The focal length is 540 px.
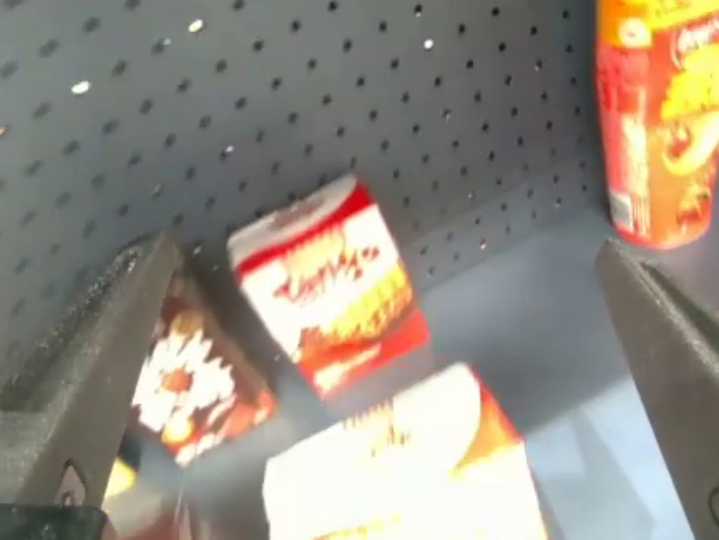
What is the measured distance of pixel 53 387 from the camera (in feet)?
0.246

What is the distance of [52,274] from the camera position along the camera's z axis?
0.343 m

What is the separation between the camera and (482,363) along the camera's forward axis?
39.7 cm

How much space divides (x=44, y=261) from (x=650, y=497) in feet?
1.267

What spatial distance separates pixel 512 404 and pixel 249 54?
277 mm

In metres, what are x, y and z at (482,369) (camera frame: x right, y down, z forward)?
(0.088, 0.072, 0.393)

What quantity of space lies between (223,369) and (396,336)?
12.9cm

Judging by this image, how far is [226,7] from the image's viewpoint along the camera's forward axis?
297mm

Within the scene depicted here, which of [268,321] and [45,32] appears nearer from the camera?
[45,32]

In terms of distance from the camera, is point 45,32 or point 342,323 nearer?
point 45,32

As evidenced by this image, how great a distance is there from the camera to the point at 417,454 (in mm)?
204

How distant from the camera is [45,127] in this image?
29.5 cm

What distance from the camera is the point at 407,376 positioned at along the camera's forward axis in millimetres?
409

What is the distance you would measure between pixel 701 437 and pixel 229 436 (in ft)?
1.259

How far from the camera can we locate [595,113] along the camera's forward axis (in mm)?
425

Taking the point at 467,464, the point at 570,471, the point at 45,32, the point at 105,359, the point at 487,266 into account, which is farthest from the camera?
the point at 487,266

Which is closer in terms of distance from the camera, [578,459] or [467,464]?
[467,464]

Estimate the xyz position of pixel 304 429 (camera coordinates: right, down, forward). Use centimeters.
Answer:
(-4.1, 12.0, 40.5)

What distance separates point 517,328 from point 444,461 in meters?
0.230

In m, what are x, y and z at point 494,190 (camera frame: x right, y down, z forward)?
(0.105, -0.062, 0.432)

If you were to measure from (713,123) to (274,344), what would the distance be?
0.344 m

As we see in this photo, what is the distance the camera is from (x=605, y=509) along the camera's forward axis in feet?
1.003

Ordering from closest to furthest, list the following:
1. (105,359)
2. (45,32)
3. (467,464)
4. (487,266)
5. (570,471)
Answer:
1. (105,359)
2. (467,464)
3. (45,32)
4. (570,471)
5. (487,266)
